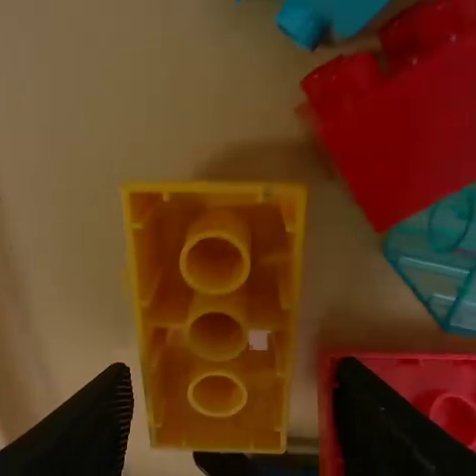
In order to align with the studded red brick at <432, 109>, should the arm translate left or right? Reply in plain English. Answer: My answer: right.
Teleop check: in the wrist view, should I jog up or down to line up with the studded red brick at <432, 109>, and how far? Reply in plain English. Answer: 6.5 cm up in the tool frame.
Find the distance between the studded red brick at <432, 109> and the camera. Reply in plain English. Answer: The studded red brick at <432, 109> sits about 6.1 cm away.
